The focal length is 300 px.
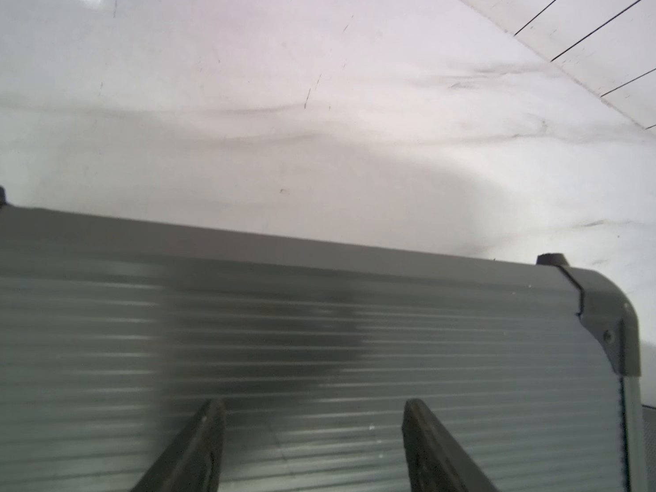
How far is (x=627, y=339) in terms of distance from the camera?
180 mm

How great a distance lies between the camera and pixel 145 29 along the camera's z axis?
0.183m

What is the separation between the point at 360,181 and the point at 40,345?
0.205 m

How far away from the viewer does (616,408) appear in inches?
7.13

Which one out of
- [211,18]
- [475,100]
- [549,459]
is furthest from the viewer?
[475,100]

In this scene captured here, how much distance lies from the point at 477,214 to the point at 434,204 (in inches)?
1.78

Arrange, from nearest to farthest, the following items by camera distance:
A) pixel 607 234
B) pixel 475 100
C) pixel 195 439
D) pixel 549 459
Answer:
pixel 195 439
pixel 549 459
pixel 475 100
pixel 607 234

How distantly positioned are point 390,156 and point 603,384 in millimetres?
182

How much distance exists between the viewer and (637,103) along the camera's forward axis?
366 millimetres

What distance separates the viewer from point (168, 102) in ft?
0.610

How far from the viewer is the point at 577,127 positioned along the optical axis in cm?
34.4

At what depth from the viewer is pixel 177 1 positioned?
19.2cm

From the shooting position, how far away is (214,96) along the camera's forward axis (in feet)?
0.650

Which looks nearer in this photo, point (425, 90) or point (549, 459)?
point (549, 459)

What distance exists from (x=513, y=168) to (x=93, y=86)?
0.345 metres

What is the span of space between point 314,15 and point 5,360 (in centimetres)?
26.8

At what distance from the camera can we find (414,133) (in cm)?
25.9

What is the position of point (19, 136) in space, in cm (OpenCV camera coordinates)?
(-17.9, -5.9, 15.2)

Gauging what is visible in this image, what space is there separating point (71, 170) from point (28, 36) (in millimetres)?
78

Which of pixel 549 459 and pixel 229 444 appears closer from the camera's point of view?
pixel 229 444

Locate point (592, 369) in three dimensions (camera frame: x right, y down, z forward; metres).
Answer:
(0.139, 0.061, 0.175)

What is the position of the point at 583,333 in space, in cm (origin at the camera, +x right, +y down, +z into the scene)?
(13.5, 4.4, 17.5)

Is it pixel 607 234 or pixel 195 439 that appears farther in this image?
pixel 607 234
